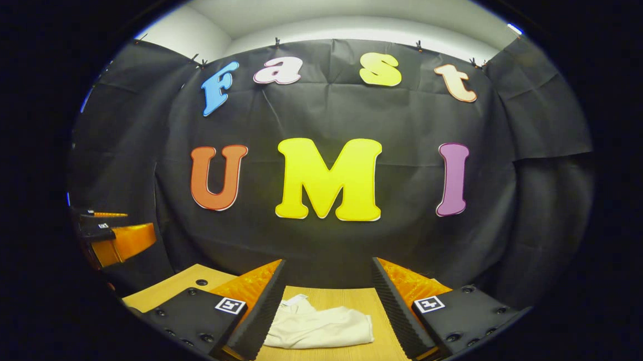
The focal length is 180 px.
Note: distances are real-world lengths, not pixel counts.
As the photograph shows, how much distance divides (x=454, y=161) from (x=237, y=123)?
885 mm

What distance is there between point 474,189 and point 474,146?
0.209 m

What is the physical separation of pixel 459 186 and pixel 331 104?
2.023ft

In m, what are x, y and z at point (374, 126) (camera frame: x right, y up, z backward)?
(0.191, 0.222, -0.595)

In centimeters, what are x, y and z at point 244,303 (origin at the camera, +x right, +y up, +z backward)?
(-3.9, -6.9, -6.1)

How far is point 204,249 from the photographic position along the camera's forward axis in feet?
2.044

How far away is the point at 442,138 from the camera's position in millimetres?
559

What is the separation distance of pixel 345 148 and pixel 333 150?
0.039 metres

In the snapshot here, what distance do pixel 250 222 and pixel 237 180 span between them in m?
0.184

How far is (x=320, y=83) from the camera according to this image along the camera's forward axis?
648 millimetres

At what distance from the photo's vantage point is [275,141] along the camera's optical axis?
2.054 feet

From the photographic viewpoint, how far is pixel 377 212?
0.565 meters

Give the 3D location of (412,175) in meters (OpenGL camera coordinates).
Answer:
(0.317, 0.019, -0.562)

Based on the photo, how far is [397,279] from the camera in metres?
0.090

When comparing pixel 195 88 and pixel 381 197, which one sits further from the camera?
pixel 195 88

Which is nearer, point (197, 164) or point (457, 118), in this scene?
point (457, 118)

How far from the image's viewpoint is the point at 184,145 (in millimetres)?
661

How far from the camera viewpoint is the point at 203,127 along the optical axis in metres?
0.661

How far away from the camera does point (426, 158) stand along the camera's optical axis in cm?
56.1

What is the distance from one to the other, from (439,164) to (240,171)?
750 millimetres
